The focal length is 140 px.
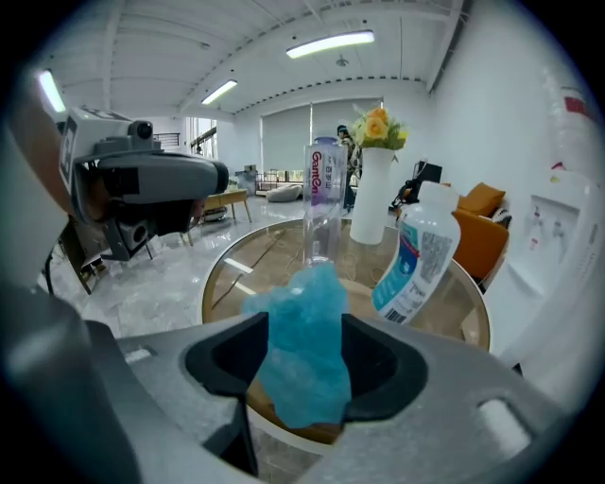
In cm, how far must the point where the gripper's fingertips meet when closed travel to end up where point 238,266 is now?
23.8

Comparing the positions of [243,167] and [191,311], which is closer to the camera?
[191,311]

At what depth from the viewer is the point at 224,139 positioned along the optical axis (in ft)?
13.837

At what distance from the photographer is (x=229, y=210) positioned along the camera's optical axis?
269.5cm

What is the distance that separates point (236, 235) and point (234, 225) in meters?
0.403

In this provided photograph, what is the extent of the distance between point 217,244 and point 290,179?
3.334 metres

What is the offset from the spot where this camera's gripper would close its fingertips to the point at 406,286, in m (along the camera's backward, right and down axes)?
(-0.028, 0.121, -0.003)

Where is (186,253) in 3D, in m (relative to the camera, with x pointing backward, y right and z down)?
(-1.181, -1.162, 0.114)

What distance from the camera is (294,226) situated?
532mm

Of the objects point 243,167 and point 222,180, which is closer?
point 222,180

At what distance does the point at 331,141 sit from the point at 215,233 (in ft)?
6.061

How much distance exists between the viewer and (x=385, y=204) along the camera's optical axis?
0.322 m

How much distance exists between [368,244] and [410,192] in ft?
6.286

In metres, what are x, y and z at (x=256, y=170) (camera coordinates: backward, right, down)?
(-4.162, -1.510, -2.297)

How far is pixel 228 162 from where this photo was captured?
4.579 m

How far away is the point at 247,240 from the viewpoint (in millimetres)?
394

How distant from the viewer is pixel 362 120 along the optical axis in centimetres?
27.3

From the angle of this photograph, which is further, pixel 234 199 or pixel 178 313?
pixel 234 199

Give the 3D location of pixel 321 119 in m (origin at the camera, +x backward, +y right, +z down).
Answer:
(-2.943, 0.456, -3.114)

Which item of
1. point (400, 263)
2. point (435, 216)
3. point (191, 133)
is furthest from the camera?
point (191, 133)

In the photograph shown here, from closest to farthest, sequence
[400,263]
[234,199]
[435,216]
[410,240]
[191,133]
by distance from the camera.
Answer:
[435,216] → [410,240] → [400,263] → [234,199] → [191,133]

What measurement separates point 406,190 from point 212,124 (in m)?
7.237

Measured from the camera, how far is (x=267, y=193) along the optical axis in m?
3.457

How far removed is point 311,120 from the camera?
3050mm

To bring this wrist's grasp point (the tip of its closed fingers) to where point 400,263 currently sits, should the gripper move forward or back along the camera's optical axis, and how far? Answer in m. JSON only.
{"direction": "forward", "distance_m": 0.044}

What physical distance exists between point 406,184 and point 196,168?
2.257m

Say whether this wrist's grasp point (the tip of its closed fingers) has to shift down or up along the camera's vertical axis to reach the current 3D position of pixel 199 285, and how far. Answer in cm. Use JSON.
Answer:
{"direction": "down", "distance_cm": 23.8}
